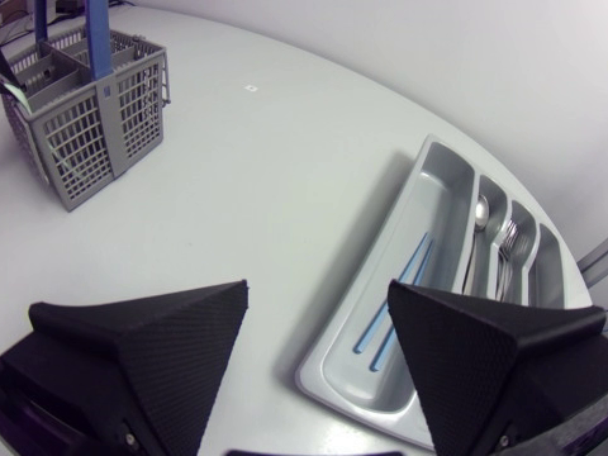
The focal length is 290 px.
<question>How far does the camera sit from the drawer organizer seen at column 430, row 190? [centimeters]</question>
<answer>37.8 centimeters</answer>
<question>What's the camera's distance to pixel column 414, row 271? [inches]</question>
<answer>11.3 inches</answer>
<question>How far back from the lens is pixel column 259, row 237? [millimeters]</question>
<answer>267 millimeters</answer>
